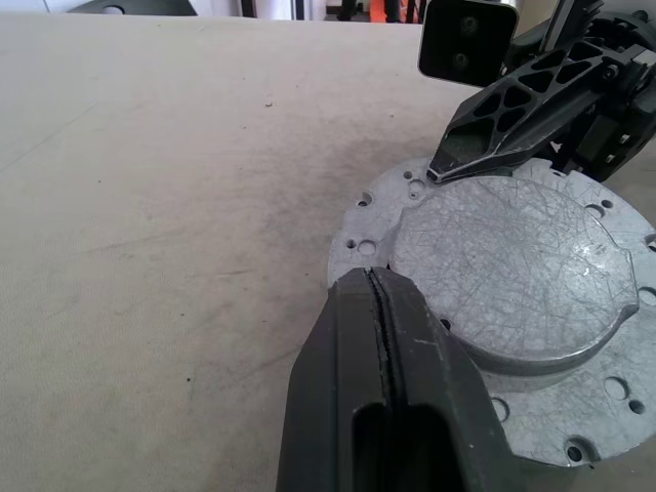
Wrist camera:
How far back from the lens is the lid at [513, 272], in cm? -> 10.1
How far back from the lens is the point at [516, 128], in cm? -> 12.4
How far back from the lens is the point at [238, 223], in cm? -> 18.0
